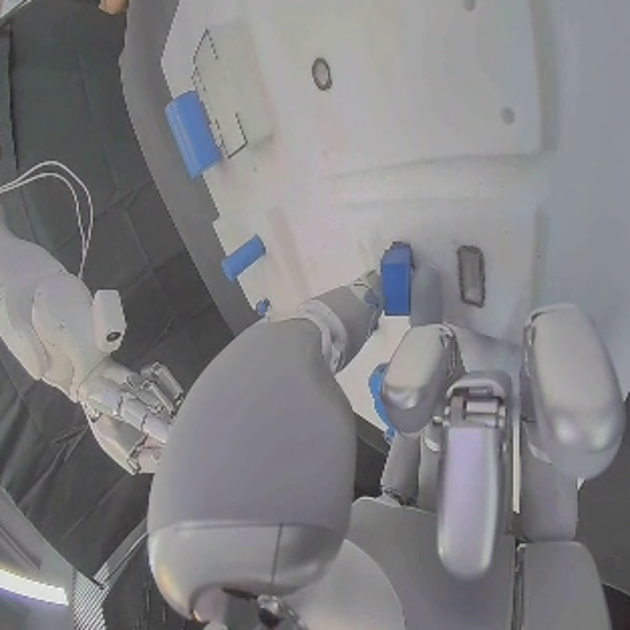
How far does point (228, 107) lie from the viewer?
16.3 centimetres

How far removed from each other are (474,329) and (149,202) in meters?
1.060

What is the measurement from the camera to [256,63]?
0.146 m

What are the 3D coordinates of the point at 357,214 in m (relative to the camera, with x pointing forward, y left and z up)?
(0.145, -0.022, 0.044)

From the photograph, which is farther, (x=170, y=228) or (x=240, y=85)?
(x=170, y=228)

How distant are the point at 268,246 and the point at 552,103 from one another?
21.1cm

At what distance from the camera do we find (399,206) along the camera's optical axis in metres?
0.118

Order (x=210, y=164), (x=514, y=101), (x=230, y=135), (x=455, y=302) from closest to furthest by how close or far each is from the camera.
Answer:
(x=514, y=101)
(x=455, y=302)
(x=230, y=135)
(x=210, y=164)

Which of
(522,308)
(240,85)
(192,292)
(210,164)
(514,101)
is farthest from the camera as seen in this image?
(192,292)

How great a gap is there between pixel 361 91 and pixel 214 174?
0.222 metres

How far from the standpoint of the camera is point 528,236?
75mm

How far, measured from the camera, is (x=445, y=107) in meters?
0.078

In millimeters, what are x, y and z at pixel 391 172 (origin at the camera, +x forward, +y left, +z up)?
(118, -33, 53)

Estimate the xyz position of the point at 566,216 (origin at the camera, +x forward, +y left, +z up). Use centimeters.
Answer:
(6.5, -8.2, 3.0)

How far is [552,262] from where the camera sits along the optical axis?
0.250 ft

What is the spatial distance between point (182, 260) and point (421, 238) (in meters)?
1.079

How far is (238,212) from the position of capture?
27.0cm

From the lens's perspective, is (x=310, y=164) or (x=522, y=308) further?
(x=310, y=164)

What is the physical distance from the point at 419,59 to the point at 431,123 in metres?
0.019

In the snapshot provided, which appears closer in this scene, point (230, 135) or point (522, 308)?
point (522, 308)

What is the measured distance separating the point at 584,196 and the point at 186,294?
1.186m

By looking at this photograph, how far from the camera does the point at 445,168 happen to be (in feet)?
0.314

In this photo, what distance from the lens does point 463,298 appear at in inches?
4.43
